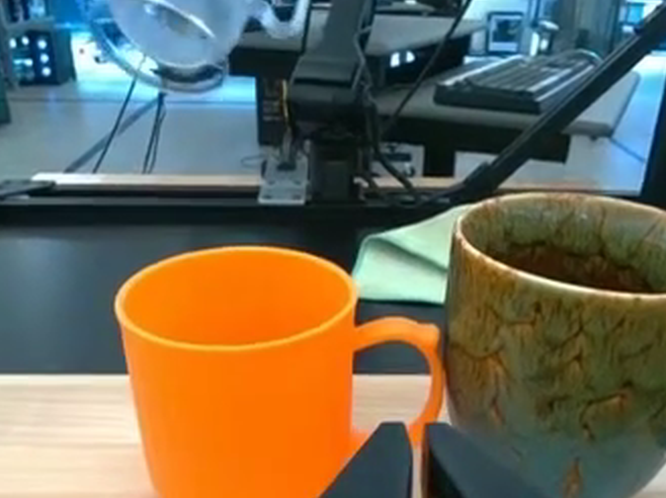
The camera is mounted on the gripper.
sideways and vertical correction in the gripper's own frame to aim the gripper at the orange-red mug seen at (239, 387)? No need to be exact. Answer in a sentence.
Shift 5 centimeters left and 3 centimeters down.
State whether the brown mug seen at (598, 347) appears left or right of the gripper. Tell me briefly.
Right, judging by the image.
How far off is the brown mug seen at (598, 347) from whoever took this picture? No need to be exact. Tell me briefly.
About 16 centimeters from the camera.
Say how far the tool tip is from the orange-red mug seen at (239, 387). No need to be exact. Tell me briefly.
approx 11 centimeters
